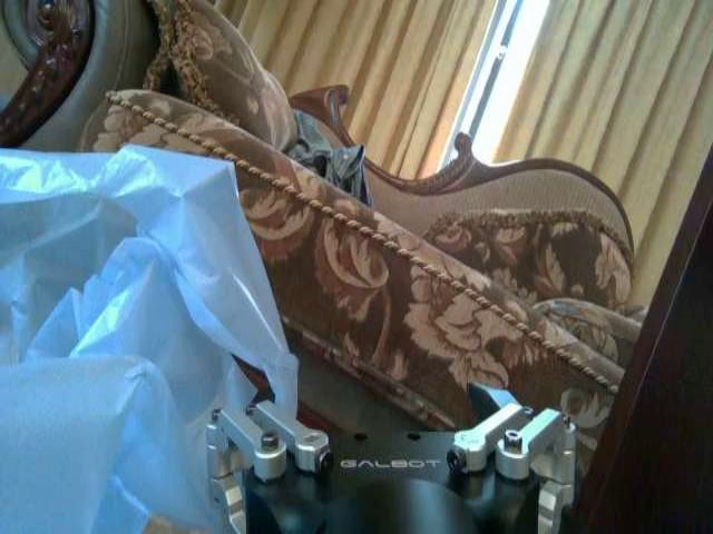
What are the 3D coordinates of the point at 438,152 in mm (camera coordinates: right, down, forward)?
(473, -562, 2219)

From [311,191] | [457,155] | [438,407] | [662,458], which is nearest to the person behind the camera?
[662,458]

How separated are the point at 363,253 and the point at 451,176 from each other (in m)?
1.125

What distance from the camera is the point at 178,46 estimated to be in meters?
0.783

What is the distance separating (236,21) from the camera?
94.70 inches

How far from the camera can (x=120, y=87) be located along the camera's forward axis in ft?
2.496

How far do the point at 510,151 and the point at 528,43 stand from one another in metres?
0.526

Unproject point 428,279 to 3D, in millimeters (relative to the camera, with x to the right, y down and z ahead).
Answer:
(114, 6, 618)

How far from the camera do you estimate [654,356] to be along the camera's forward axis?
1.006ft

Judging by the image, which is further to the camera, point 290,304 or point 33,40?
point 33,40

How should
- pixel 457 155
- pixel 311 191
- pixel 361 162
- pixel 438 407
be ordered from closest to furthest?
pixel 438 407
pixel 311 191
pixel 361 162
pixel 457 155

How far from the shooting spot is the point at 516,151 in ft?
7.128

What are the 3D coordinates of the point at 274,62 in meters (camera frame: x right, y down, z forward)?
(-0.572, -1.054, 2.385)

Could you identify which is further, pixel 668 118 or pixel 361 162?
pixel 668 118

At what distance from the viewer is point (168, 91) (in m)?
0.812

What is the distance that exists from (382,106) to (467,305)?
186.8 cm

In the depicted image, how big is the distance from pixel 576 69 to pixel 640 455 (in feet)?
7.802

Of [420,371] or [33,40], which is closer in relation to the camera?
[420,371]

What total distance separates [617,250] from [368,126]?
1.487 metres

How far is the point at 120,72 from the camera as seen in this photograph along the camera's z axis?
761 millimetres

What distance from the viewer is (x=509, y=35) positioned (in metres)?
2.243

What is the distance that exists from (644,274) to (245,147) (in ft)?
7.631

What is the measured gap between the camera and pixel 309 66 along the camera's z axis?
2352mm
